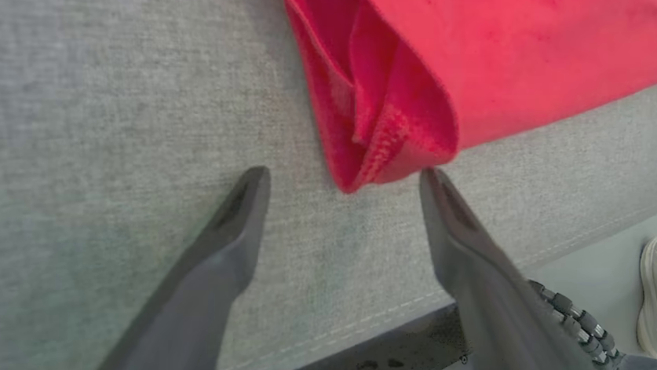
Q1. I'm trying to tell which is farther from the camera, the surface at column 285, row 159 or the surface at column 78, row 246.
1. the surface at column 285, row 159
2. the surface at column 78, row 246
A1. 1

